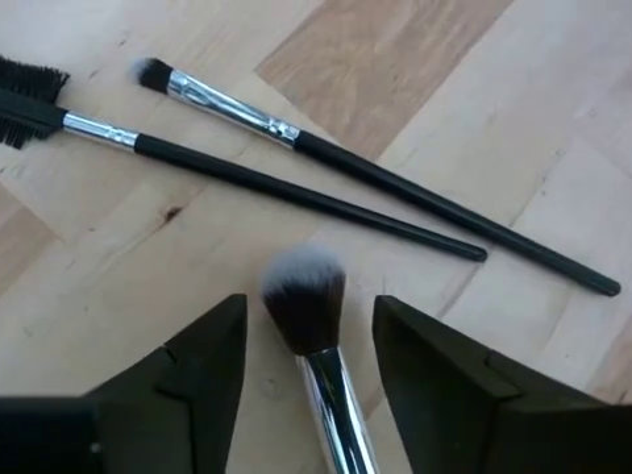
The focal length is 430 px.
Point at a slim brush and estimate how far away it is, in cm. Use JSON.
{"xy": [158, 77], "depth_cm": 12.4}
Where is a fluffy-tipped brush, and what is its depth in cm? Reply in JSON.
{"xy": [304, 274], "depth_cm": 10.3}
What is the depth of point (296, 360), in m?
0.110
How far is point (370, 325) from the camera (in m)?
0.118
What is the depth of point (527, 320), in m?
0.122
